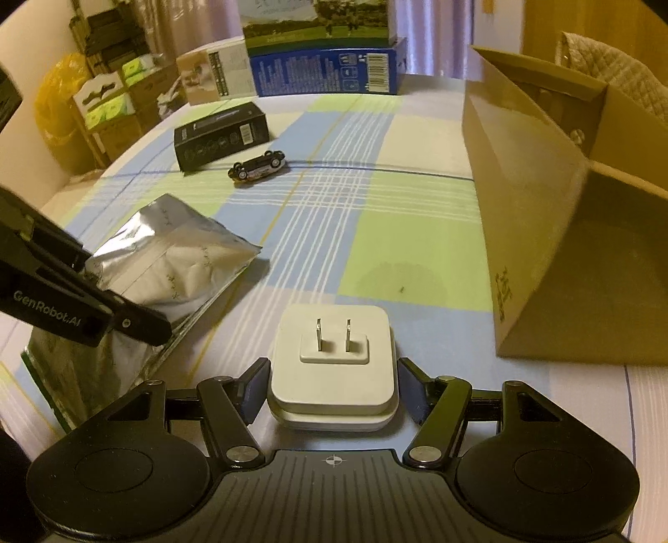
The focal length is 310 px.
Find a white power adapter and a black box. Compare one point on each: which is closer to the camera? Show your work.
White power adapter: at (332, 361), depth ≈ 12.6 cm
Black box: at (226, 133), depth ≈ 35.5 cm
Comparison: 12.6 < 35.5
Closer: white power adapter
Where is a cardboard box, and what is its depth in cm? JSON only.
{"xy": [312, 70], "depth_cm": 47.4}
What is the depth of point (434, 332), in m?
0.190
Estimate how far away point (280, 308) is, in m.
0.214
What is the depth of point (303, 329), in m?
0.139
